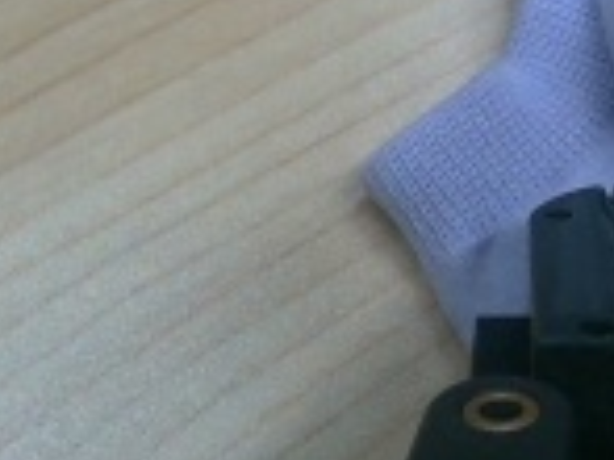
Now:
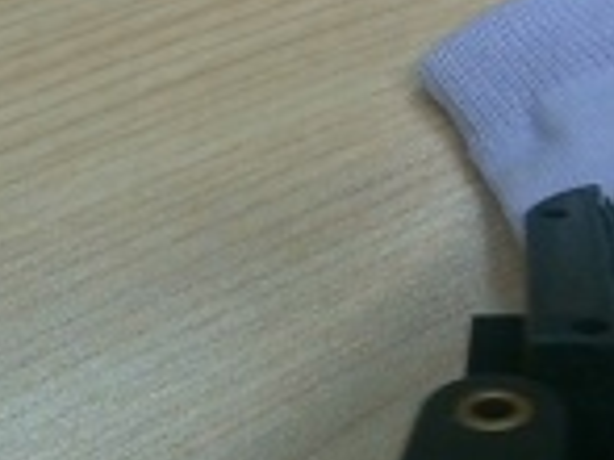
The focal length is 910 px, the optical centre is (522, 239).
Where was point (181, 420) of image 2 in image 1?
out of view
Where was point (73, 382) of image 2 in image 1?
out of view
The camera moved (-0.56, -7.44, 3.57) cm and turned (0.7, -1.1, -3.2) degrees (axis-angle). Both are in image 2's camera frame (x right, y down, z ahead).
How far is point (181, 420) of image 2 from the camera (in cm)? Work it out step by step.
Same point in image 1: out of view, so can't triangulate
Depth ~ 10.3 cm
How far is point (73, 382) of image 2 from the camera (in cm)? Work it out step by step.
Same point in image 1: out of view, so can't triangulate
Depth ~ 10.3 cm
